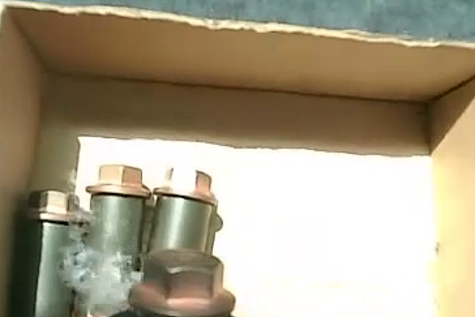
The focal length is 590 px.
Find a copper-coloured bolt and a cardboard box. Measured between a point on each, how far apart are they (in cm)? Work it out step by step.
Copper-coloured bolt: pixel (182, 286), depth ≈ 11.3 cm
Cardboard box: pixel (372, 161), depth ≈ 20.7 cm
Gap in the image plane ≈ 7.1 cm
Depth gap = 20.7 - 11.3 = 9.4 cm
Total distance = √(gap in the image plane² + depth gap²) = √(7.1² + 9.4²) = 11.8 cm
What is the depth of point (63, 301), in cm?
17.6
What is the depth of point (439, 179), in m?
0.204
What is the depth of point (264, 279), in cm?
19.8
